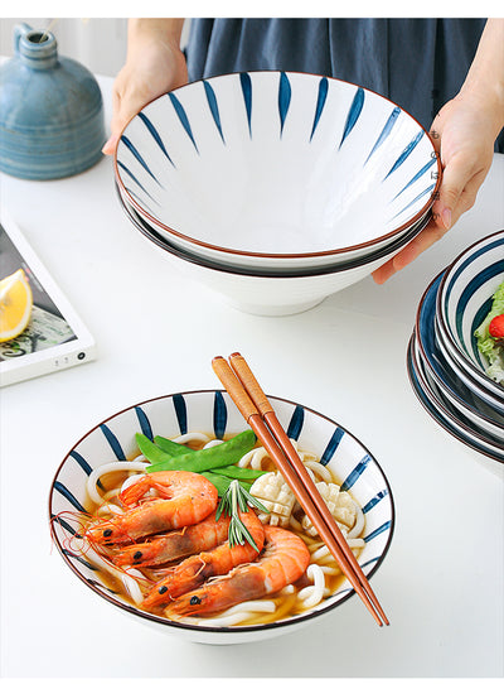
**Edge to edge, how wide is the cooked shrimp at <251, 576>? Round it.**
Roughly 2 centimetres.

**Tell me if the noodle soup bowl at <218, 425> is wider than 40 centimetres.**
No.

